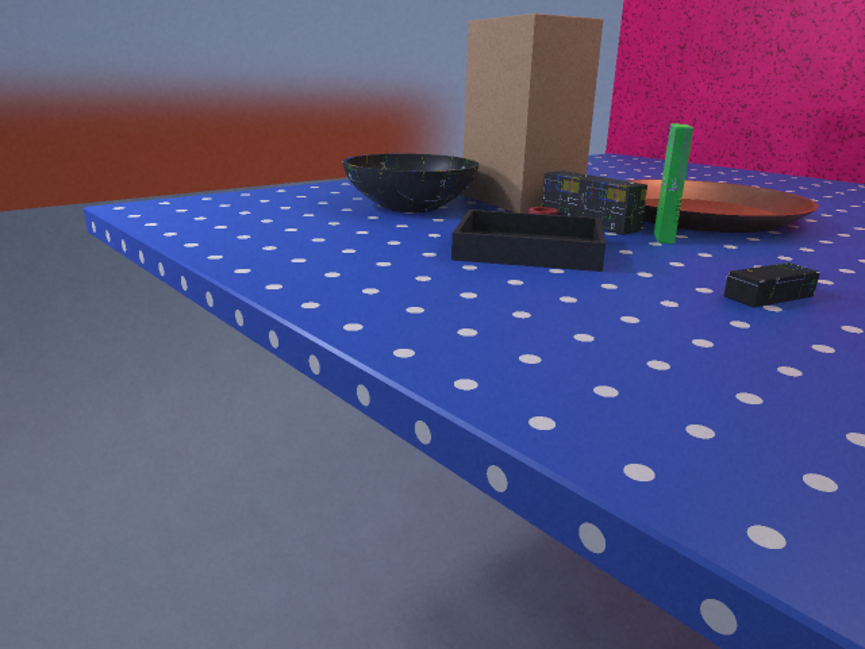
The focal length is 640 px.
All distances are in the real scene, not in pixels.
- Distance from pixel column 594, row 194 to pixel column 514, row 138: 4.5 inches
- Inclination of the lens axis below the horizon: 21°
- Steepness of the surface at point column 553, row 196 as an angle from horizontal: 90°
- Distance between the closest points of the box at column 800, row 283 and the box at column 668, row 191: 5.1 inches
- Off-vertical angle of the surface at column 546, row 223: 0°
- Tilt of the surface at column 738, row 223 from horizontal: 36°
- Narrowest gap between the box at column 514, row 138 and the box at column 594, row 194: 0.2 inches
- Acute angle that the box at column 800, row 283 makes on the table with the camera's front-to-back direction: 64°
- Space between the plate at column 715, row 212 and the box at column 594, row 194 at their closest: 0.5 inches
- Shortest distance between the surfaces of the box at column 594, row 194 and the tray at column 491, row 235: 1.8 inches
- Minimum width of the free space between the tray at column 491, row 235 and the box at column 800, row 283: 3.6 inches
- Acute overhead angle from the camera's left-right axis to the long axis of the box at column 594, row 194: 52°
